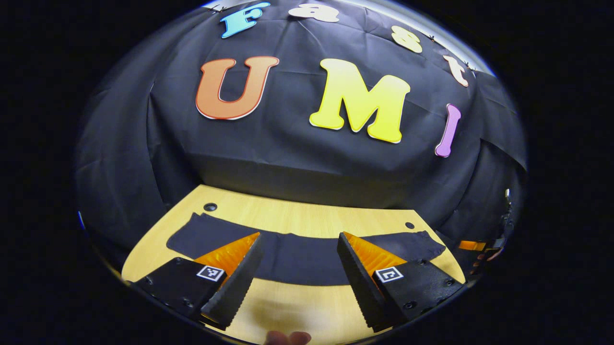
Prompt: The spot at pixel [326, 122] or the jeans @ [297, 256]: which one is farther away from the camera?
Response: the spot at pixel [326, 122]

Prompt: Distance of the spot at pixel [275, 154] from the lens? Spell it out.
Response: fifty centimetres

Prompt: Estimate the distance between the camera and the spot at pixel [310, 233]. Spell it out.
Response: forty-six centimetres

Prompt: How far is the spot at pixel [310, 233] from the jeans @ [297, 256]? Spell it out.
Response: twelve centimetres

